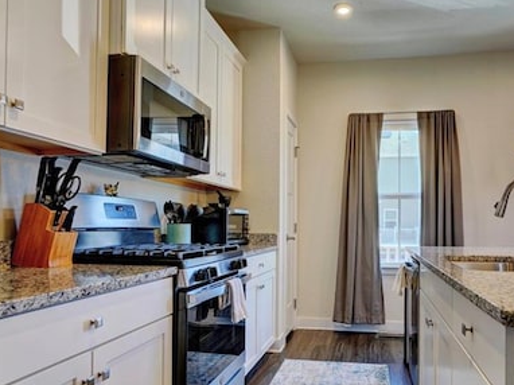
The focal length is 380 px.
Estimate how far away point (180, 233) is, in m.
2.465
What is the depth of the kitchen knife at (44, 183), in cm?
159.1
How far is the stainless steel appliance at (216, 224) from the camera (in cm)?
266.2
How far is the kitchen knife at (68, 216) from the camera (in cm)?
158.5
